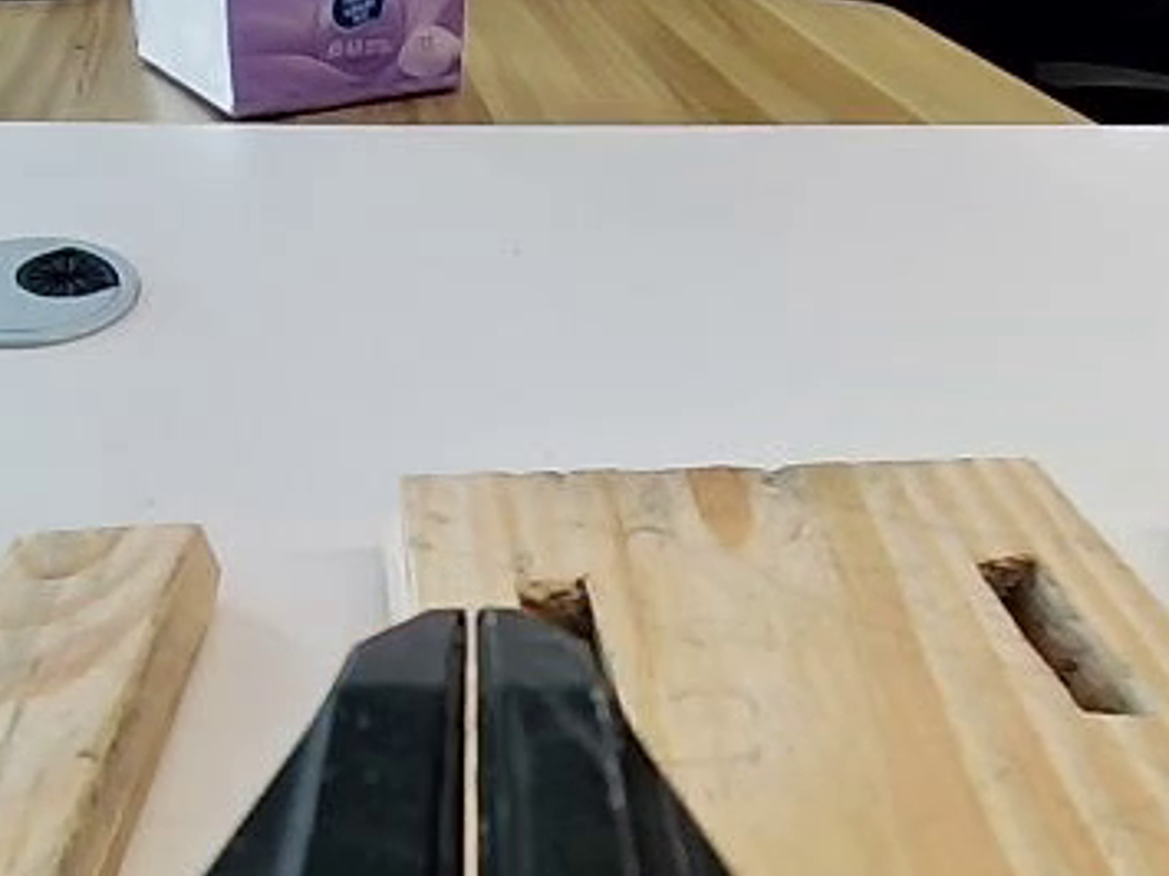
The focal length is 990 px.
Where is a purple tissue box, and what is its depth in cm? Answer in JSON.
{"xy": [304, 4], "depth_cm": 42.6}
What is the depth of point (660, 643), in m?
0.170
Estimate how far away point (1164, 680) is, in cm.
17.1
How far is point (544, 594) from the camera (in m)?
0.178
